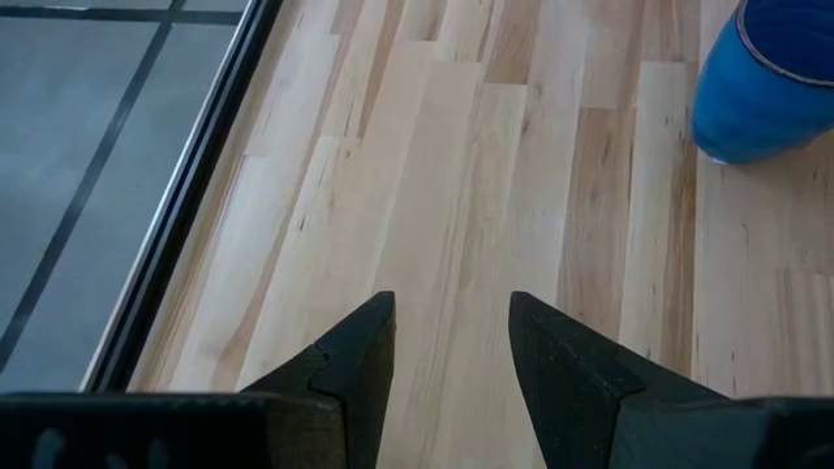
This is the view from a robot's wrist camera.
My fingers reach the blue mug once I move 17.8 centimeters right, 5.7 centimeters up and 14.6 centimeters forward.
